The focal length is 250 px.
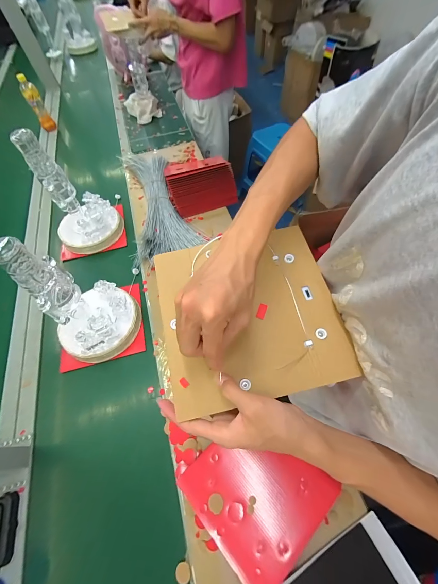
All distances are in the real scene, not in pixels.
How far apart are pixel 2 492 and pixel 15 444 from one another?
85 mm

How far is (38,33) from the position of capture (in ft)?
5.708

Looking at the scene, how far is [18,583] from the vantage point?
425 millimetres

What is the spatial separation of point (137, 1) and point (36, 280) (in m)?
1.310

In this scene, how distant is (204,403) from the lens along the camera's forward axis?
0.271m

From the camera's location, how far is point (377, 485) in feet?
0.826

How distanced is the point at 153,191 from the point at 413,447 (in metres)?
0.961

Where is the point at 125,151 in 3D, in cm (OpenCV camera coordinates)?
(-42.9, -64.4, 112.6)

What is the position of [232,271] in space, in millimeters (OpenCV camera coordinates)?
(13, -19, 233)

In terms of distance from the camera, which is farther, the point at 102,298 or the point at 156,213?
the point at 156,213

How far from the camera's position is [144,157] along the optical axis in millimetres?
1040

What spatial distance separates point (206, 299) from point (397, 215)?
162mm

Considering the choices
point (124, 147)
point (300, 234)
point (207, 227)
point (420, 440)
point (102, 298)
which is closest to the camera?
point (420, 440)

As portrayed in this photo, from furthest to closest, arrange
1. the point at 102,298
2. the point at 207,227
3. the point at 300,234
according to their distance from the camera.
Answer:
the point at 207,227 > the point at 102,298 > the point at 300,234

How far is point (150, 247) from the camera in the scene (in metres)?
0.785

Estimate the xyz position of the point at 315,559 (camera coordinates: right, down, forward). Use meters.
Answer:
(0.167, 0.465, 0.425)

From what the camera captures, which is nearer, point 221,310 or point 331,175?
point 221,310

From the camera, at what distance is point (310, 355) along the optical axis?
0.286 meters

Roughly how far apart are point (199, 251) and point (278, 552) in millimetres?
544

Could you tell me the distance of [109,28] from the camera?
101.3 centimetres

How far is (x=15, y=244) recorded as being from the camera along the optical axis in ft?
1.372

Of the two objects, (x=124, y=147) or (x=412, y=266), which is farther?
(x=124, y=147)

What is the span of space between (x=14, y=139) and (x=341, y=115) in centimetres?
76.2
